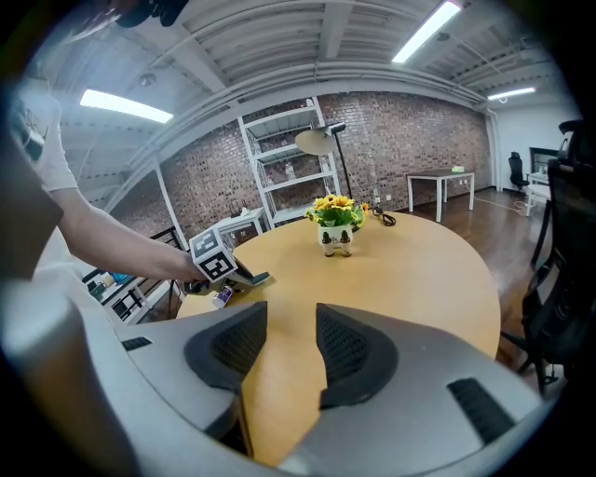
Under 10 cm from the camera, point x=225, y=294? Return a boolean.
false
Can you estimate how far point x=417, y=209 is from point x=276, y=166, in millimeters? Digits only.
2913
